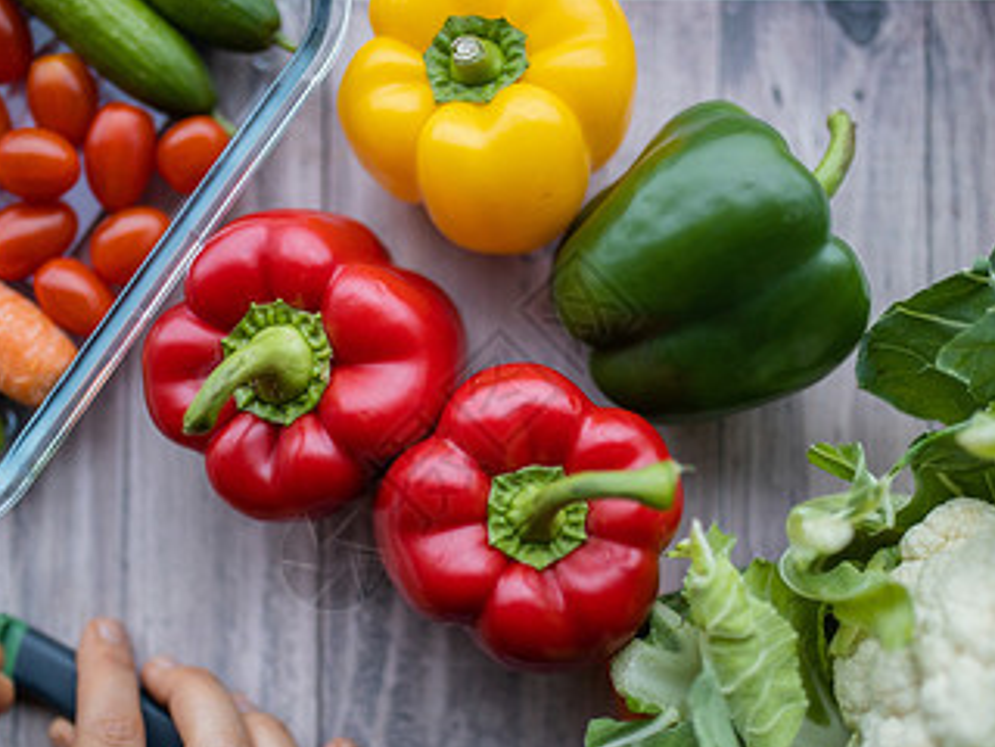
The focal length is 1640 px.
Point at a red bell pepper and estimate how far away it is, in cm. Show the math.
Location: (300, 362)
Opposite edges: (175, 440), (430, 281)
Apparent size = √((430 - 175)² + (440 - 281)²) = 301 px
Actual size ≈ 7.9 cm
Depth = focal length × actual size / apparent size = 1640 × 7.9 / 301 = 43.0 cm
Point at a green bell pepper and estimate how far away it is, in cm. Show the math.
Location: (713, 269)
Opposite edges: (604, 390), (847, 116)
Apparent size = √((847 - 604)² + (390 - 116)²) = 366 px
Actual size ≈ 9.5 cm
Depth = focal length × actual size / apparent size = 1640 × 9.5 / 366 = 42.6 cm
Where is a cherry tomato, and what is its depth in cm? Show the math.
Location: (119, 154)
Opposite edges: (113, 210), (125, 104)
Apparent size = √((125 - 113)² + (210 - 104)²) = 107 px
Actual size ≈ 3.0 cm
Depth = focal length × actual size / apparent size = 1640 × 3.0 / 107 = 46.0 cm
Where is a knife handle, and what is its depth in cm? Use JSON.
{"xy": [60, 683], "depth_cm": 46.3}
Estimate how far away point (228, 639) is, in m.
0.475
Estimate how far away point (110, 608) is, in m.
0.476
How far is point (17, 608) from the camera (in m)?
0.477
